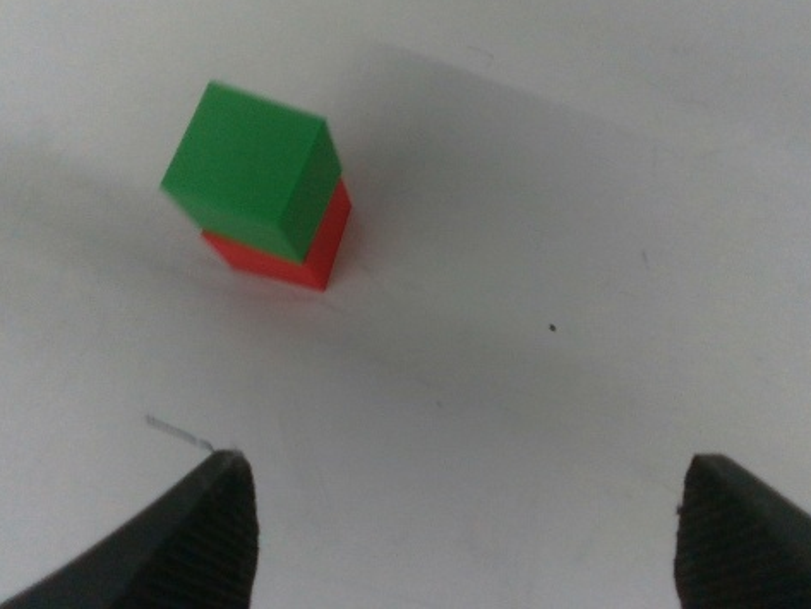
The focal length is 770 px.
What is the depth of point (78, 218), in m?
0.404
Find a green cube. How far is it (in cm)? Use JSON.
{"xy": [256, 168], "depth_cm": 30.0}
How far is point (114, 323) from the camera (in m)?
0.389
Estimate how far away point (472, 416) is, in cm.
37.2
